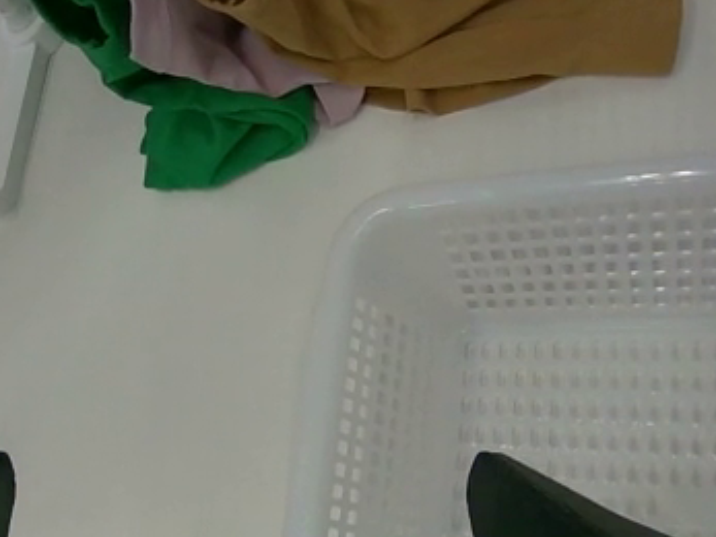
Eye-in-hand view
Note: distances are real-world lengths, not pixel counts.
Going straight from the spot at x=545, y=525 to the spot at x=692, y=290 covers 333 millimetres.
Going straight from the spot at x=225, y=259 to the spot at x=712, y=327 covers 300 millimetres.
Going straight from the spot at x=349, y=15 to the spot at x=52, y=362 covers 319 millimetres.
